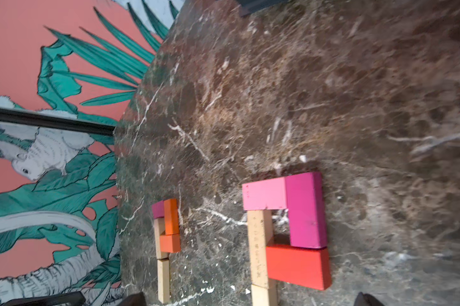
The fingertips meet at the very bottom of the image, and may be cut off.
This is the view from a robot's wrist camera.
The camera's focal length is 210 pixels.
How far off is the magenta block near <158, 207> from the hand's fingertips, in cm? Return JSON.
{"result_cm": 37.9}

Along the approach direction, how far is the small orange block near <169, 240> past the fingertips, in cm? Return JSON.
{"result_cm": 24.4}

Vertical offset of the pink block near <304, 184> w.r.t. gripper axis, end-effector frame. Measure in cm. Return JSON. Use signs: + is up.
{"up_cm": 0.4}

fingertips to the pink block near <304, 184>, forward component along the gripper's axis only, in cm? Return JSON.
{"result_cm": 10.3}

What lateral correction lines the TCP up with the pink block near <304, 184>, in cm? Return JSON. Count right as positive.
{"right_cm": 4.8}

